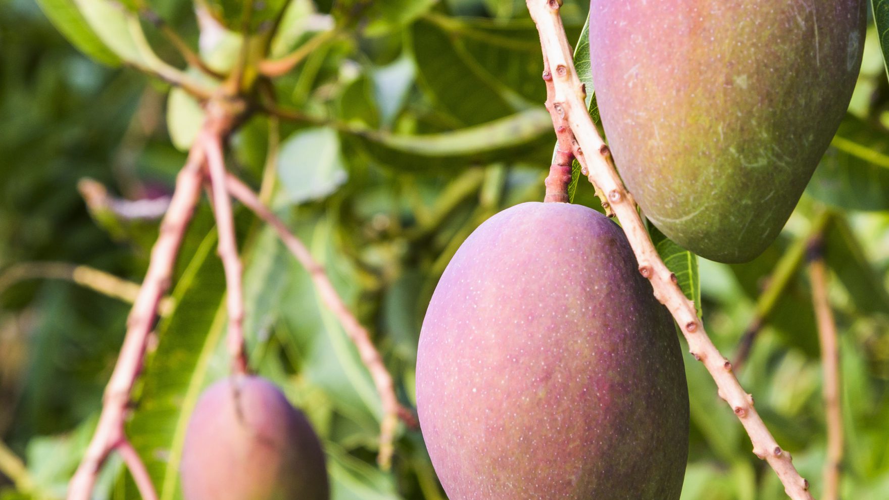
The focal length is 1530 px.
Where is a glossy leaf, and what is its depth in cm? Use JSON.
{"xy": [460, 143], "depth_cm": 59.0}
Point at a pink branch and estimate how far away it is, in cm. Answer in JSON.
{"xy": [338, 311], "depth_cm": 52.7}
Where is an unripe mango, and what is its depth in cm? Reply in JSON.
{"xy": [553, 408], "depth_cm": 38.5}
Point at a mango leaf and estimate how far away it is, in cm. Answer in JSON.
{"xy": [163, 444], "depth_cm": 60.3}
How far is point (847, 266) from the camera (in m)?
0.681
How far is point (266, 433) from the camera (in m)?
0.517
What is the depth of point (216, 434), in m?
0.517
